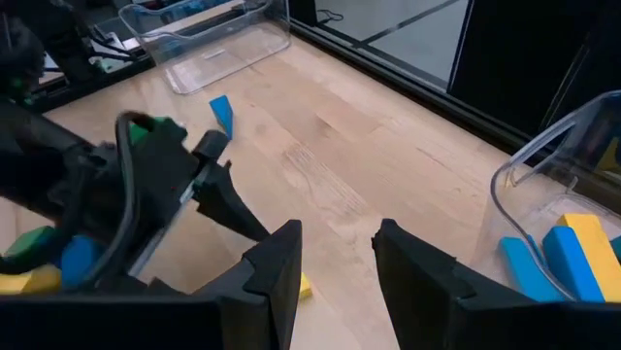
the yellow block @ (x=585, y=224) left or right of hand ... right
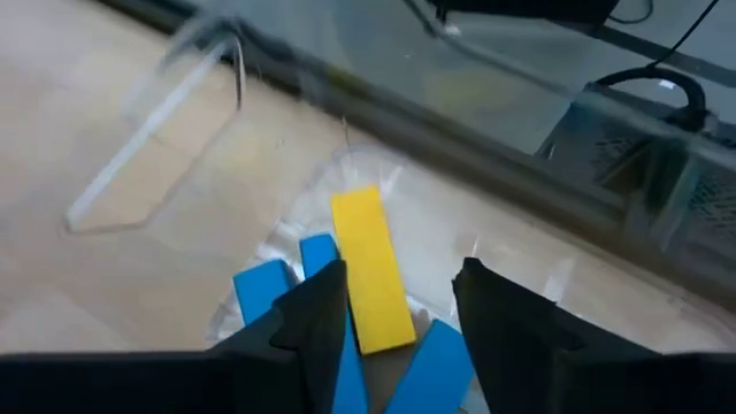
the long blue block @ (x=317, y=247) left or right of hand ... left
